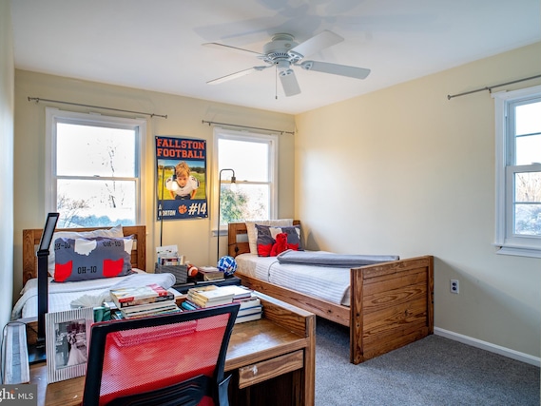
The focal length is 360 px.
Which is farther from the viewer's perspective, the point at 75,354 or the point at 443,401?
the point at 443,401

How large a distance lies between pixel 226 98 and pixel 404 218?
2.48m

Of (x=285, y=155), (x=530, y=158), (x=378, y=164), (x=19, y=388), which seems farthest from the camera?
(x=285, y=155)

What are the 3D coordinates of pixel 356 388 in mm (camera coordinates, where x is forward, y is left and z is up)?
(2429, -586, -1269)

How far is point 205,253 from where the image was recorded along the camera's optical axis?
4.39 metres

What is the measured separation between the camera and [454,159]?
3.25 m

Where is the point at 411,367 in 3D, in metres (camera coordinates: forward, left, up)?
(2.72, -1.08, -1.26)

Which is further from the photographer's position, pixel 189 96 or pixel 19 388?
pixel 189 96

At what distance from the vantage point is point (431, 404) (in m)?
2.23

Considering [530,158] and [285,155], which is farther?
[285,155]

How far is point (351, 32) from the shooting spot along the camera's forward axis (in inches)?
102

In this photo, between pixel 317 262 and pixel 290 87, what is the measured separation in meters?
1.70

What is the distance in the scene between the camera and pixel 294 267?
363cm

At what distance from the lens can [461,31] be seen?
255 centimetres

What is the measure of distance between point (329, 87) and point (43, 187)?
3072mm

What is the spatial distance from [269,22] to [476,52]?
1.78 meters

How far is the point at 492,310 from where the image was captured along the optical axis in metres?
2.96

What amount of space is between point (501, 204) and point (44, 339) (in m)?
3.23

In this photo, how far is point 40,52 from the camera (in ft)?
9.78

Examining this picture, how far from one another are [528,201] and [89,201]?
13.3 ft

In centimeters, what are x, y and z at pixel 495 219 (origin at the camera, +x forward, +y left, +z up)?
(295, -188, -14)

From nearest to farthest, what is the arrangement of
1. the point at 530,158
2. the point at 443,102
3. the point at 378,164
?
the point at 530,158 → the point at 443,102 → the point at 378,164

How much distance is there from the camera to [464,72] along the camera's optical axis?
10.4ft
